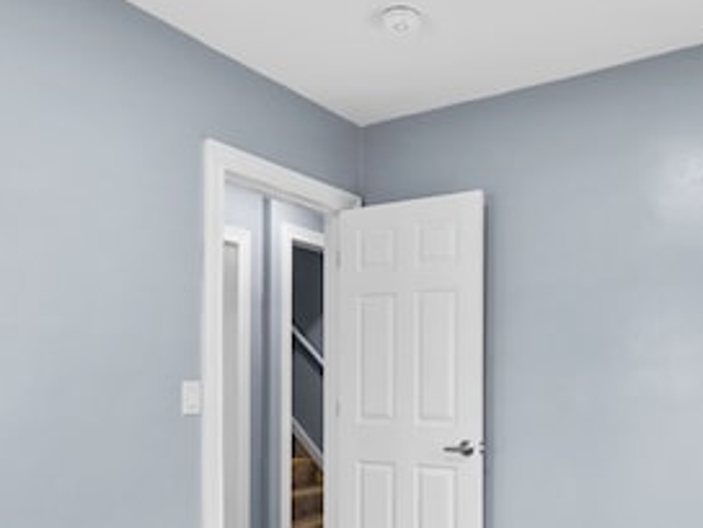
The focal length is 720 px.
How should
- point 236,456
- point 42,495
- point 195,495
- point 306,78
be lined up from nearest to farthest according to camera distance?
1. point 42,495
2. point 195,495
3. point 306,78
4. point 236,456

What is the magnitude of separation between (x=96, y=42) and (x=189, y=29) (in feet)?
1.29

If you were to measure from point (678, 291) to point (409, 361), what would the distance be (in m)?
1.24

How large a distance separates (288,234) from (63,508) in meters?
2.65

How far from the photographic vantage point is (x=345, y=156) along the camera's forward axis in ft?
12.2

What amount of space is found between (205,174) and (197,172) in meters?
0.03

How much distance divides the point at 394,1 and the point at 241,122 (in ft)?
2.82

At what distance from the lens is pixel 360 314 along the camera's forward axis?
11.5ft

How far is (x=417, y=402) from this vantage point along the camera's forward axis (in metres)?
3.23

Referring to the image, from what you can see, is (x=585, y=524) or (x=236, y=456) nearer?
(x=585, y=524)

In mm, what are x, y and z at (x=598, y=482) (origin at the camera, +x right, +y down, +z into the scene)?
(1025, 906, 2765)

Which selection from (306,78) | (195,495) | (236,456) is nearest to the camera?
(195,495)

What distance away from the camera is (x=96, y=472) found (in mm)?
2454

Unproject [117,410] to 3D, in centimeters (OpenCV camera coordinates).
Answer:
(-78, 51, 254)

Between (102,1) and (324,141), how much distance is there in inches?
46.5

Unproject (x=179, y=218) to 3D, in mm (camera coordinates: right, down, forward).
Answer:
(-618, -150, 2832)

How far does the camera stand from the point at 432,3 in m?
2.63

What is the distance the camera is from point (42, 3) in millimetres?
2519

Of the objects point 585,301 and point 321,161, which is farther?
point 321,161

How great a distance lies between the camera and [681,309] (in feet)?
8.67

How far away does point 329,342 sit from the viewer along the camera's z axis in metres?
3.60

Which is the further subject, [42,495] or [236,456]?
[236,456]

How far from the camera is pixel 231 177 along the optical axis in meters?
3.14
